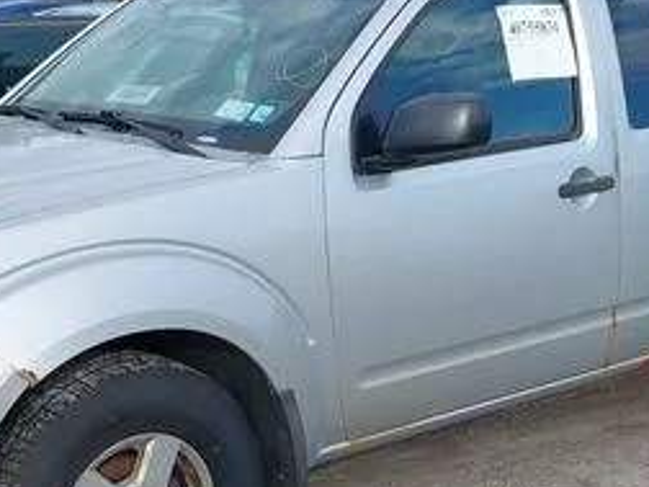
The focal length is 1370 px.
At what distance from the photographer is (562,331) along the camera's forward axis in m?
4.24

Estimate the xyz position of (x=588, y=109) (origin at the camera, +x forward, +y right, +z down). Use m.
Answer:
(4.25, 0.81, -0.41)

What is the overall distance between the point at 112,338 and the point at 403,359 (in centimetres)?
99

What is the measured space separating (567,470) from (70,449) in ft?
7.64

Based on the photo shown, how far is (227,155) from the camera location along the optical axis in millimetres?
3581

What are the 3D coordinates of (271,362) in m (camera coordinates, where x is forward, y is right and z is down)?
(3.44, -0.13, 0.30)

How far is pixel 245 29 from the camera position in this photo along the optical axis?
13.6ft

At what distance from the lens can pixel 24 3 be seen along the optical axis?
16416mm

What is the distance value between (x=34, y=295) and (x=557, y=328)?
1.82 metres

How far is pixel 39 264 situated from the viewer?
304 centimetres

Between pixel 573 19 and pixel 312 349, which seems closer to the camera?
pixel 312 349

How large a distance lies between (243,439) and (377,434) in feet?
1.92

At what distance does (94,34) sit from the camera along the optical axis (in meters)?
4.66

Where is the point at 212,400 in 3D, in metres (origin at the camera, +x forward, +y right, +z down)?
(3.31, -0.27, 0.38)

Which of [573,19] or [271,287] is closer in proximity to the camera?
[271,287]

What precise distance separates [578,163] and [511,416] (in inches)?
59.8

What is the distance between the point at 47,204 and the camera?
10.5 feet

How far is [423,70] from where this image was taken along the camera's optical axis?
3.91m

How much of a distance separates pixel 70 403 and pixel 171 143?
3.04 ft

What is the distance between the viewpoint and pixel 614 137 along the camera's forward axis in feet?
14.0
